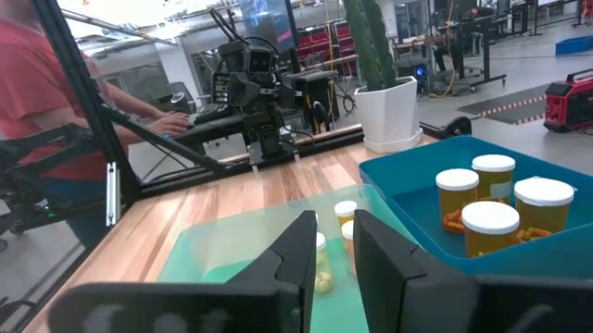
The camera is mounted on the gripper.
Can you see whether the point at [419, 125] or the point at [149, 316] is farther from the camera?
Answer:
The point at [419, 125].
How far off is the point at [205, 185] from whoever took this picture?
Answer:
Approx. 780mm.
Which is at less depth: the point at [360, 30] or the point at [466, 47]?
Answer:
The point at [360, 30].
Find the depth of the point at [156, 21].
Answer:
Approx. 3534mm.
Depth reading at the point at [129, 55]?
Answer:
Approx. 3603mm.
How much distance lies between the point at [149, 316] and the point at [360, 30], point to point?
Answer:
Approx. 707mm.
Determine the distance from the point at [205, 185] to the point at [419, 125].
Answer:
Approx. 554mm.
